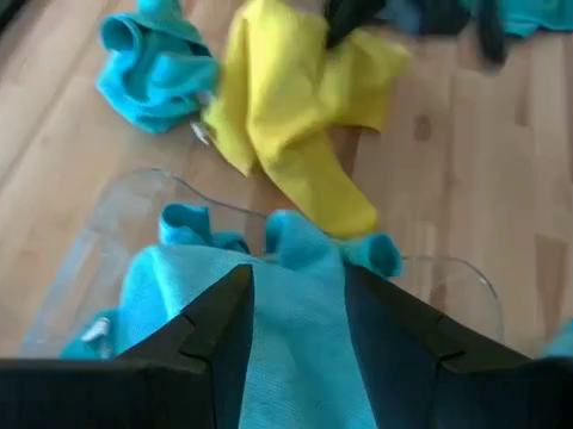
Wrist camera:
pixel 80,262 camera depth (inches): 12.8
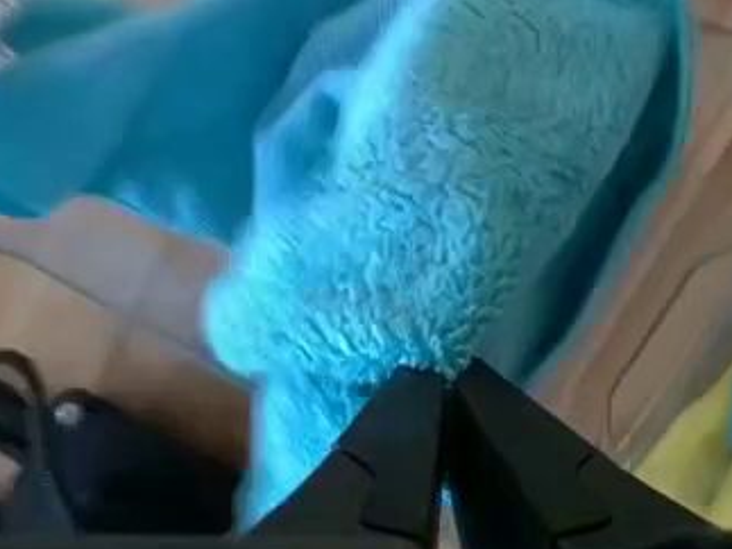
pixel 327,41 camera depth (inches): 10.0
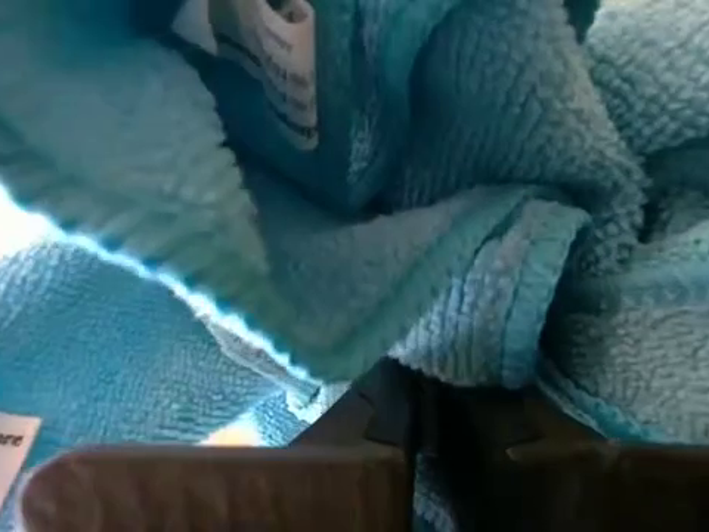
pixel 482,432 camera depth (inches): 2.5
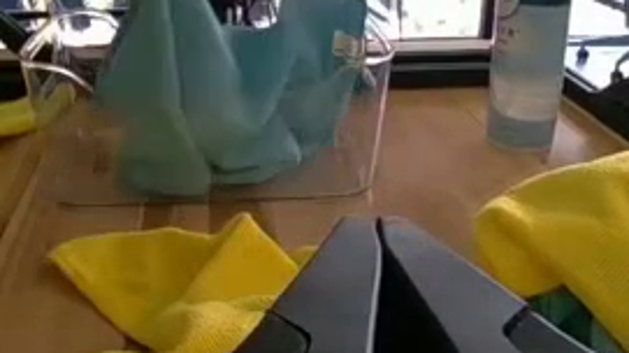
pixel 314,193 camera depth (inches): 21.8
